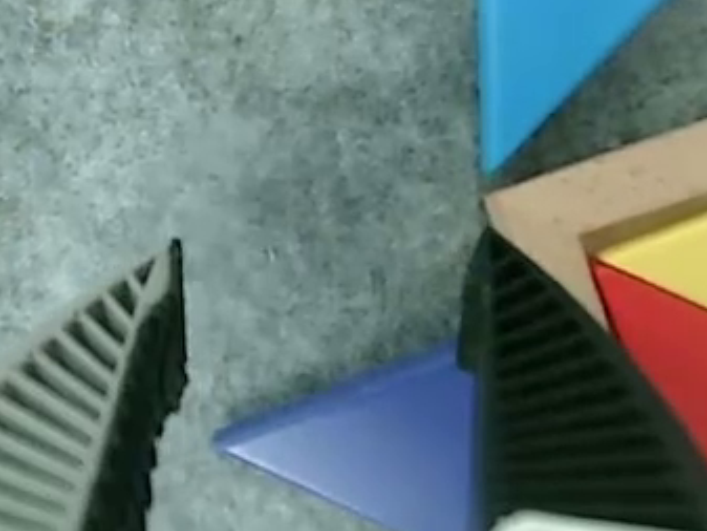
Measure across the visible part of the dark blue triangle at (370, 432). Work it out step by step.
Real size: about 2.4 cm
Opposite edges: (337, 503), (406, 359)
Apparent size = sqrt((406 - 337)^2 + (503 - 359)^2) = 160 px
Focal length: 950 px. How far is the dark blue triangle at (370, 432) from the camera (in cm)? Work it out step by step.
Distance = focal length * real size / apparent size = 950 * 2.4 / 160 = 14.2 cm
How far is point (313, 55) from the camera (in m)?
0.16
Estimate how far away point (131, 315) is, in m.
0.12
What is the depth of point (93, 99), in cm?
16.1
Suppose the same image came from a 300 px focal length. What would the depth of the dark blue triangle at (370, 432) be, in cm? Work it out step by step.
Distance = focal length * real size / apparent size = 300 * 2.4 / 160 = 4.5 cm
